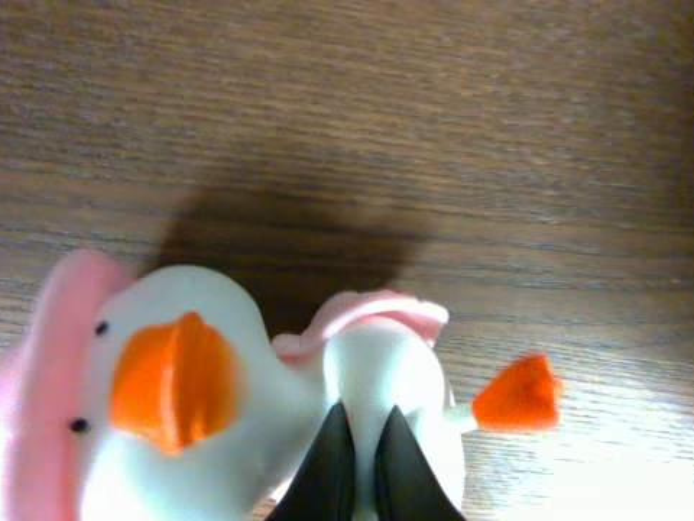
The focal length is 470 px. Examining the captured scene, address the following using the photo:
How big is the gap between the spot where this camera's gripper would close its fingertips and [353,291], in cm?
4.1

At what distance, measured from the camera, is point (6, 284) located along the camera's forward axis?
0.126 meters

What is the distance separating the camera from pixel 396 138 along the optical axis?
0.406ft

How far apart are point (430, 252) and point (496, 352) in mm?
35

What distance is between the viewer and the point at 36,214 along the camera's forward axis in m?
0.124

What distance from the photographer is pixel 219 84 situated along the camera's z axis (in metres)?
0.121

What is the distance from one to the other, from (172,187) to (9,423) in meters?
0.066

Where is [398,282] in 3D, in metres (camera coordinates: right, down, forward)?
(0.014, 0.006, 0.128)

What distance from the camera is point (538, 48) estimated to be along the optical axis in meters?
0.122

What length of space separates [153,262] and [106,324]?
4.3 cm

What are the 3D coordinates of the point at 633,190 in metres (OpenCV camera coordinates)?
(0.080, -0.020, 0.127)

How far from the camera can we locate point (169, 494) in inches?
3.05

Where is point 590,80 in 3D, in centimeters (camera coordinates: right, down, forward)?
(6.6, -4.9, 12.3)

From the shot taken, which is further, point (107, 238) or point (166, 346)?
point (107, 238)

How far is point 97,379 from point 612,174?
0.432 feet

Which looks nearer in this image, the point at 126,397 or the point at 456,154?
the point at 126,397

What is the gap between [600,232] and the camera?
128mm

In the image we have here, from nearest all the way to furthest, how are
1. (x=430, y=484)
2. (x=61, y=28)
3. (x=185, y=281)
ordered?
(x=430, y=484)
(x=185, y=281)
(x=61, y=28)

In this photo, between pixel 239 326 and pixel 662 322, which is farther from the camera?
pixel 662 322

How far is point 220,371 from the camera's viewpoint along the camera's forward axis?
0.083m

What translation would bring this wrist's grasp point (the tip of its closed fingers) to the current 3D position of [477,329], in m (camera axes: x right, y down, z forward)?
(0.033, -0.015, 0.035)

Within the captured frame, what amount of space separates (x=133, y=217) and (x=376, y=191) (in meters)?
0.064

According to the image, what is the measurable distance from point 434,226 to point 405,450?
0.069m

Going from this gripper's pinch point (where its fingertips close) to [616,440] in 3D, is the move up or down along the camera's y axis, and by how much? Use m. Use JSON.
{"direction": "down", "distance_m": 0.020}

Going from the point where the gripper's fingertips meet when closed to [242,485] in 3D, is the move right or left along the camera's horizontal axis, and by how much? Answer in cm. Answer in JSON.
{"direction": "left", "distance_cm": 2.2}

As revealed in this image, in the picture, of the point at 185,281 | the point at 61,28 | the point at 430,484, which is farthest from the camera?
the point at 61,28

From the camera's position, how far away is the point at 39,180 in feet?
0.404
